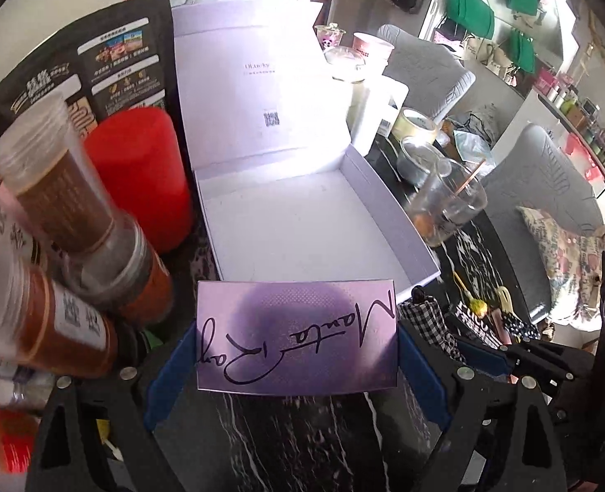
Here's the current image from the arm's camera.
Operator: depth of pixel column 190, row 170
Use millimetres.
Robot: That's 297 mm.
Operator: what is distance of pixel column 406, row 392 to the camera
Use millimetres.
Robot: About 239 mm.
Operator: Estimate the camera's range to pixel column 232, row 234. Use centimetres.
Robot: 30.2 cm, roughly.
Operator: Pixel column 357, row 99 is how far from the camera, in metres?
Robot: Close to 0.364 m.
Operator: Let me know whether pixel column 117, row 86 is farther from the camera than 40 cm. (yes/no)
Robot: No
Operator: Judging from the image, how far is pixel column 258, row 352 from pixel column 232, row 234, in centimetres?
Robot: It's about 22.2 cm.
